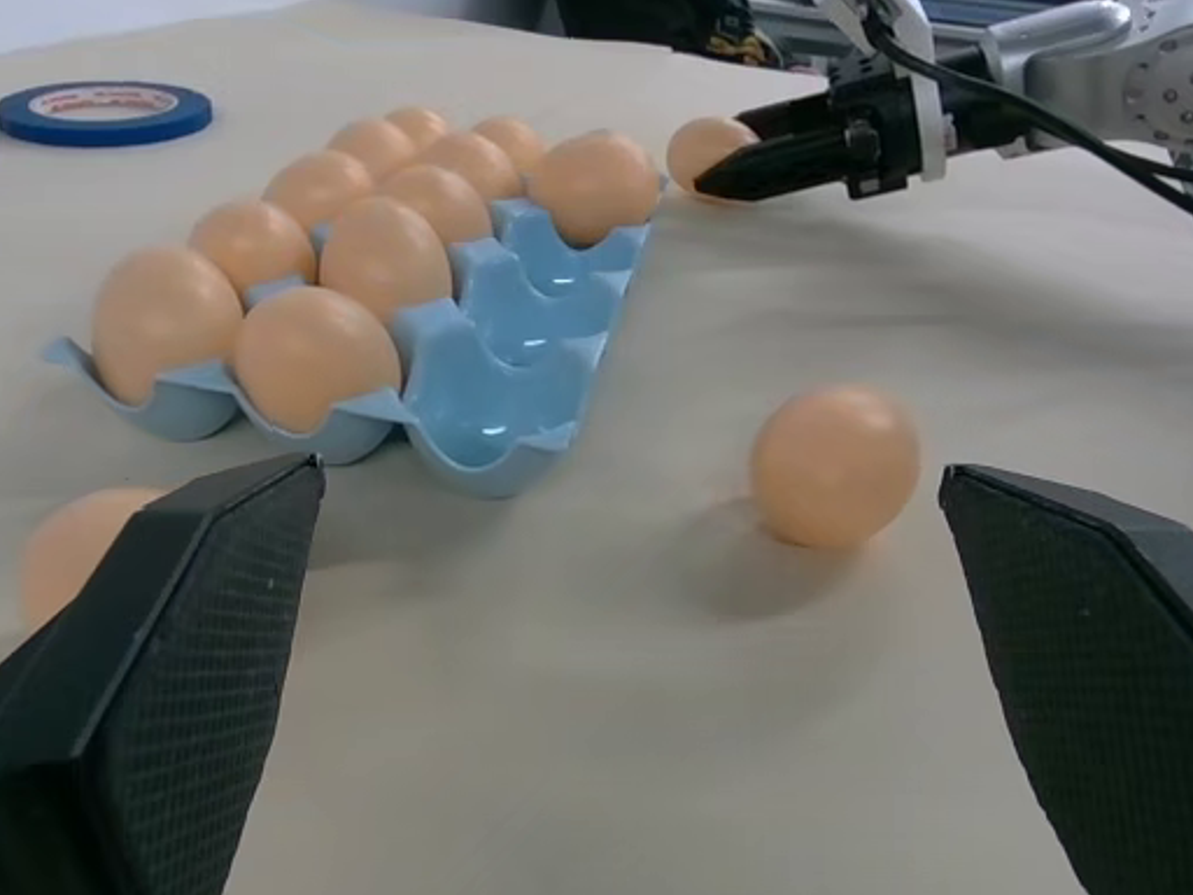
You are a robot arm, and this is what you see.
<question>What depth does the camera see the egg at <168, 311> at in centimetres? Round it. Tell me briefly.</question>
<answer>Along the camera's viewing axis, the egg at <168, 311> is 24 centimetres out.</answer>
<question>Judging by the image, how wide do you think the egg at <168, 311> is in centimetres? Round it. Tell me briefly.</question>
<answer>The egg at <168, 311> measures 4 centimetres across.</answer>
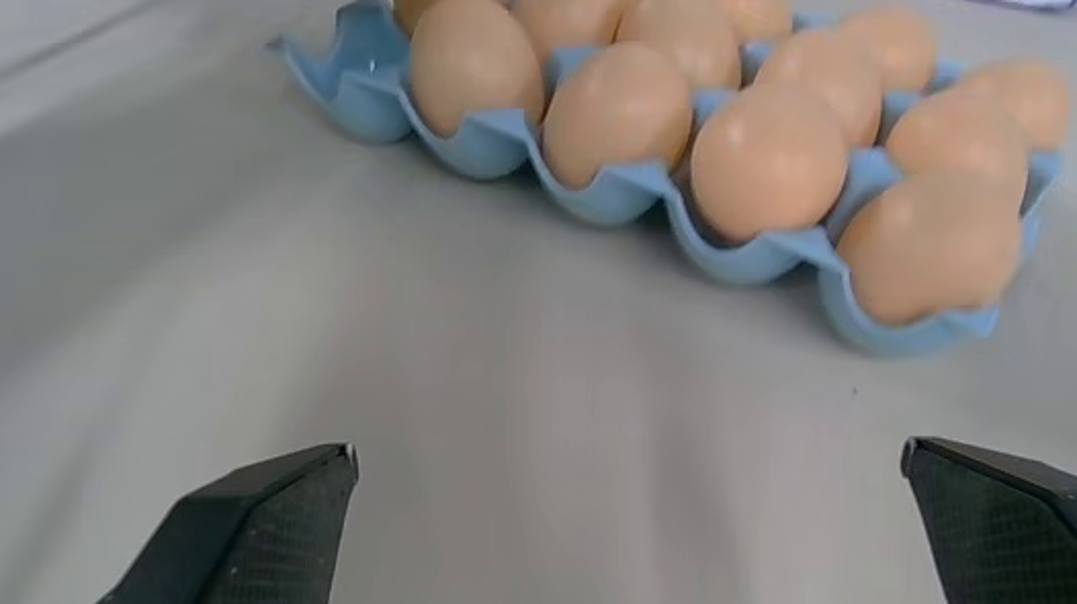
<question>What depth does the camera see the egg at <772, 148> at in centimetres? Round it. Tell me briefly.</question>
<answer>Along the camera's viewing axis, the egg at <772, 148> is 21 centimetres out.</answer>
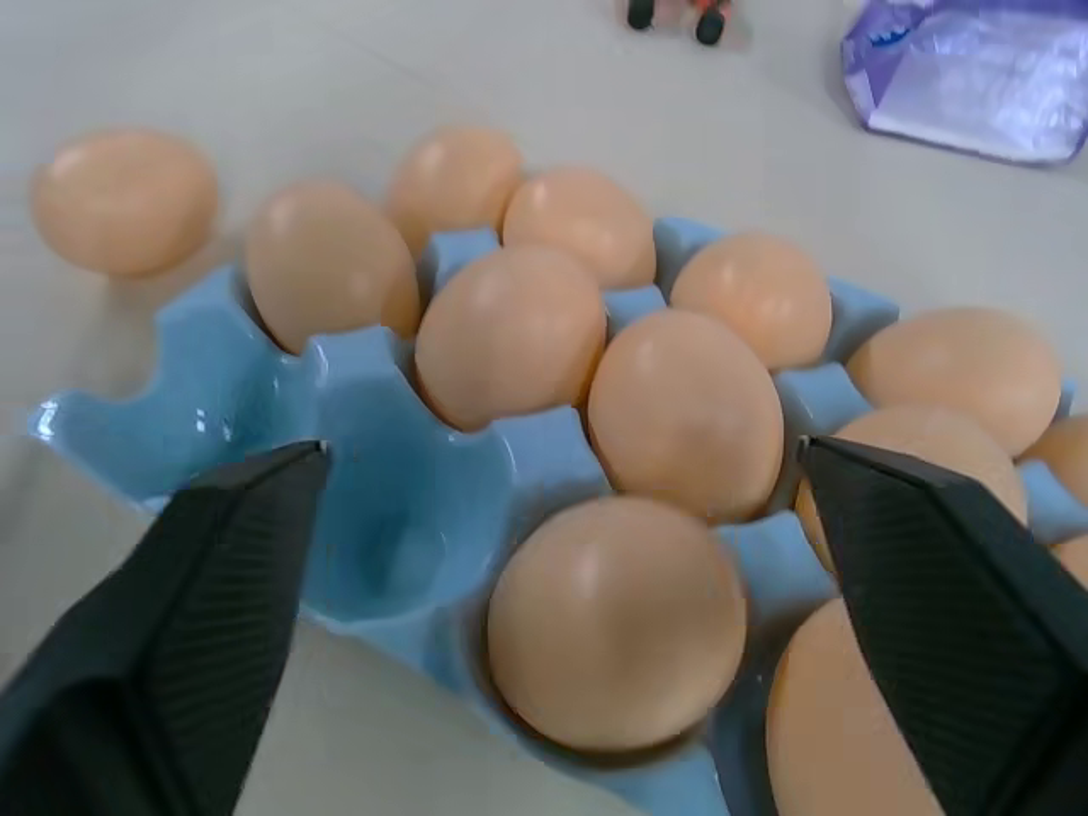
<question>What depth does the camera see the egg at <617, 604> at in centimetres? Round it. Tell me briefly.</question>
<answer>Along the camera's viewing axis, the egg at <617, 604> is 11 centimetres out.</answer>
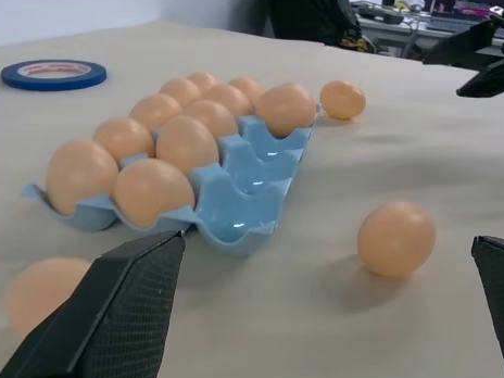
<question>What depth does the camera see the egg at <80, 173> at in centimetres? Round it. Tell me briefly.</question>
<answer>Along the camera's viewing axis, the egg at <80, 173> is 24 centimetres out.</answer>
